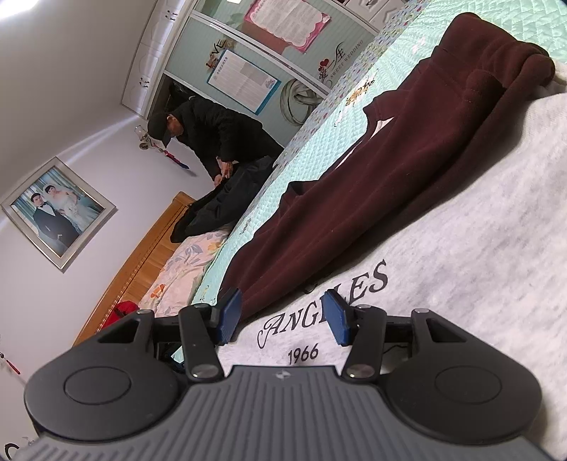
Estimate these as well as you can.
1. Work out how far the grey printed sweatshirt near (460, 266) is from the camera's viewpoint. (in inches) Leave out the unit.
3.5
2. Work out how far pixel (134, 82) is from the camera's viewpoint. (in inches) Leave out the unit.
91.6
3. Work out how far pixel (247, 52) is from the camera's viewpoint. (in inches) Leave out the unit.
77.6
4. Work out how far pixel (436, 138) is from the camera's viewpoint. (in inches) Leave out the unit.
5.3
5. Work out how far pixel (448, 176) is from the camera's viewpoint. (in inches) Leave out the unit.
4.5
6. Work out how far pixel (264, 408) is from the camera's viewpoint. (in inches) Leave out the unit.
1.8
